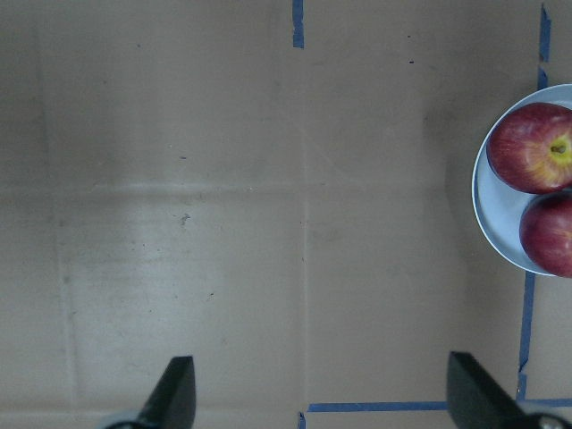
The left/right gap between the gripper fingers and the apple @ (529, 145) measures 185 mm right.
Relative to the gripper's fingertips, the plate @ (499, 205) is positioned 194 mm right, 45 mm up and 250 mm forward.
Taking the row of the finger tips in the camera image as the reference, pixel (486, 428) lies below it.
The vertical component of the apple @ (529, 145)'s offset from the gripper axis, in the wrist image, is 98 mm up.
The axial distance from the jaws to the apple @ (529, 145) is 187 mm.
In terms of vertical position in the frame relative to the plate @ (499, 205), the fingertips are further down.
